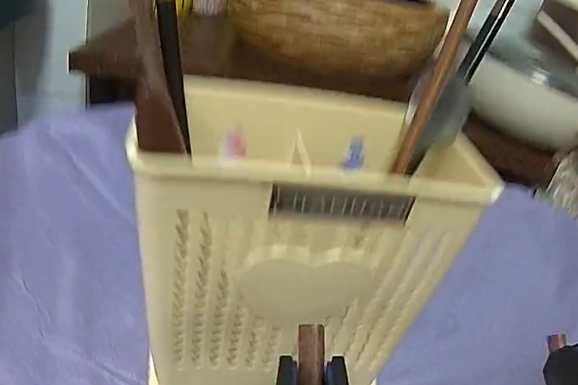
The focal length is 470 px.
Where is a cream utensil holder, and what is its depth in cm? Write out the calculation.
Pixel: (260, 243)
Endpoints: (139, 247), (476, 223)
Span in the image = √((476 − 139)² + (247 − 223)²) = 338 px
True span ≈ 13.1 cm
Distance from the camera = focal length × true span ÷ span in the image = 470 × 13.1 ÷ 338 = 18.2 cm
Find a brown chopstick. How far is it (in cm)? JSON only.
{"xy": [450, 48], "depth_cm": 18.6}
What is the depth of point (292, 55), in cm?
66.1
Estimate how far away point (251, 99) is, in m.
0.202
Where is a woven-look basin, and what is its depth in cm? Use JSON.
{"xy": [323, 20], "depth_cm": 59.9}
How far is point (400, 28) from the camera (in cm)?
61.7
